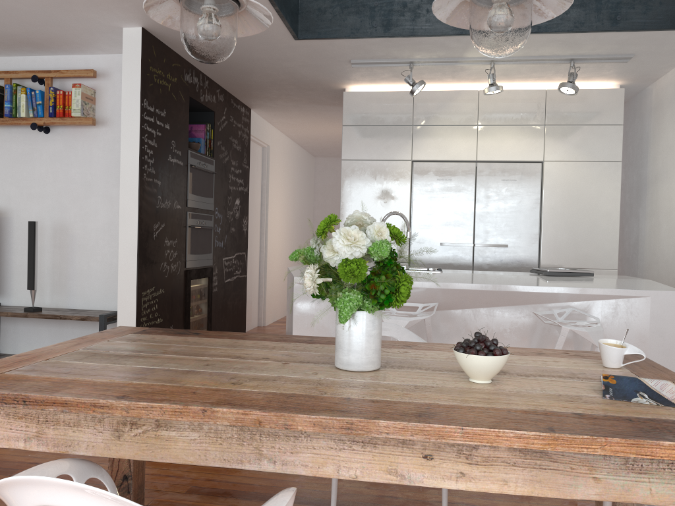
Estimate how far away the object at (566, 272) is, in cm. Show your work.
Opposite edges: (529, 271), (593, 273)
Physical span ≈ 42.1 cm
Span in the image = √((593 − 529)² + (273 − 271)²) = 64 px
Focal length ≈ 580 px
Depth = focal length × physical span ÷ span in the image = 580 × 42.1 ÷ 64 = 381.5 cm
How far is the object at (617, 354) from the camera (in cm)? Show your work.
Opposite edges: (600, 354), (645, 354)
Physical span ≈ 13.4 cm
Span in the image = 645 − 600 = 45 px
Depth = focal length × physical span ÷ span in the image = 580 × 13.4 ÷ 45 = 172.7 cm
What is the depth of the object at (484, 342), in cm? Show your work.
Opposite edges: (453, 348), (509, 352)
Physical span ≈ 14.9 cm
Span in the image = √((509 − 453)² + (352 − 348)²) = 56 px
Depth = focal length × physical span ÷ span in the image = 580 × 14.9 ÷ 56 = 154.3 cm
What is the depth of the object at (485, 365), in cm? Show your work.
Opposite edges: (454, 352), (510, 354)
Physical span ≈ 14.9 cm
Span in the image = √((510 − 454)² + (354 − 352)²) = 56 px
Depth = focal length × physical span ÷ span in the image = 580 × 14.9 ÷ 56 = 154.3 cm
